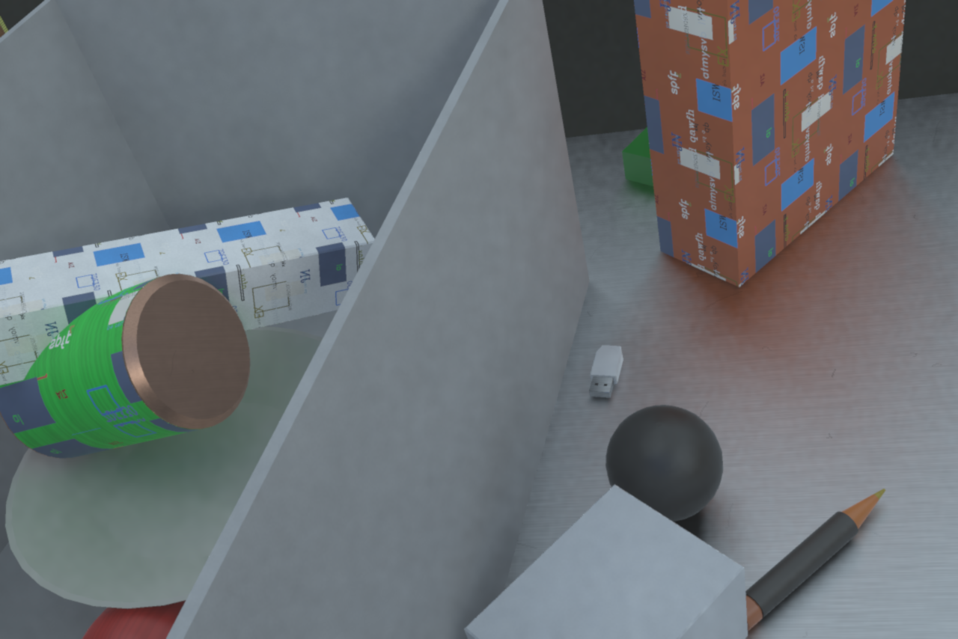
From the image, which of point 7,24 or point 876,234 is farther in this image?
point 7,24

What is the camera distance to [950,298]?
57.8 centimetres

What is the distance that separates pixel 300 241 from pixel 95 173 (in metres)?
0.20

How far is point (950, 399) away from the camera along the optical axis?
52.6 cm

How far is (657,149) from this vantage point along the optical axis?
0.60 m

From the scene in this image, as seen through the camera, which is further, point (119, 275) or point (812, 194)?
point (812, 194)

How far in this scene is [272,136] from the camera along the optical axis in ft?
2.08

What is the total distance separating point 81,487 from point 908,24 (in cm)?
91.7

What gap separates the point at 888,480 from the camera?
49.7cm

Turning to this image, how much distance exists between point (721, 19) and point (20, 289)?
14.38 inches

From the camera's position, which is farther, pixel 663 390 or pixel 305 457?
pixel 663 390

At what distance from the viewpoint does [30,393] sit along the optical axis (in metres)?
0.48

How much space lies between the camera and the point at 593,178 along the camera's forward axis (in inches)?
29.03

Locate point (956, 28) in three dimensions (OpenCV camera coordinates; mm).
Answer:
(490, -299, 1039)

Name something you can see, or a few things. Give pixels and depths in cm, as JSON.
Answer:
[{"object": "can", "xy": [133, 371], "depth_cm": 44.3}, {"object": "ball", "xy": [666, 460], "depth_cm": 46.9}]

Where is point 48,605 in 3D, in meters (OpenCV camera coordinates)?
(-0.230, 0.153, 0.541)

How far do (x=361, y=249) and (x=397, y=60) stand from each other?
4.77 inches

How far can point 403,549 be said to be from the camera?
373 mm
